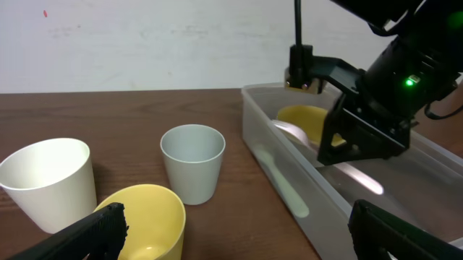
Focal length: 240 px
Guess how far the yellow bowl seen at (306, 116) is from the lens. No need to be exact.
17 inches

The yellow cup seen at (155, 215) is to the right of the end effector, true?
nope

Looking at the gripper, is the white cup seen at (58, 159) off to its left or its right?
left

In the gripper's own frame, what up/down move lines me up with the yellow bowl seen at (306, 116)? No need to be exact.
down by 4 inches

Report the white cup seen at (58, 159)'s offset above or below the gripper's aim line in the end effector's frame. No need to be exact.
down by 3 inches

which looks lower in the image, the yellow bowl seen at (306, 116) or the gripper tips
the gripper tips

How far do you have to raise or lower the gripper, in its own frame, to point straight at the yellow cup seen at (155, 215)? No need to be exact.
down by 4 inches

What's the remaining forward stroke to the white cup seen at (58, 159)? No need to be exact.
6 inches

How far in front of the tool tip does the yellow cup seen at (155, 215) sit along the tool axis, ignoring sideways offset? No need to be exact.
4 inches

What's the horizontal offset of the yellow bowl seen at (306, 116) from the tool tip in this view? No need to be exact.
right by 5 inches

